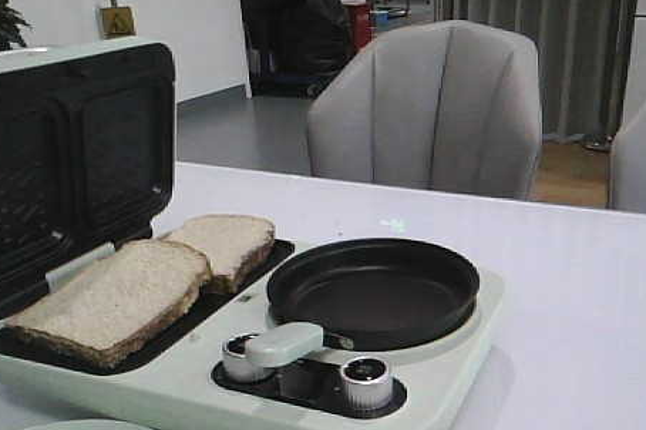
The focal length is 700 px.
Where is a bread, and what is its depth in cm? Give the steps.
Pixel: (127, 295)
Endpoints: (52, 349), (195, 251)
Apparent size = √((195 - 52)² + (349 - 251)²) = 173 px
True size ≈ 13.2 cm
Distance = focal length × true size / apparent size = 700 × 13.2 / 173 = 53.4 cm
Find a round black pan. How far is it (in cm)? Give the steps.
Pixel: (383, 292)
Endpoints: (268, 294), (475, 294)
Apparent size = 475 - 268 = 207 px
True size ≈ 15.7 cm
Distance = focal length × true size / apparent size = 700 × 15.7 / 207 = 53.1 cm
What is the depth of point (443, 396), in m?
0.431
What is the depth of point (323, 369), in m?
0.461
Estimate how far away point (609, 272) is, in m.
0.721
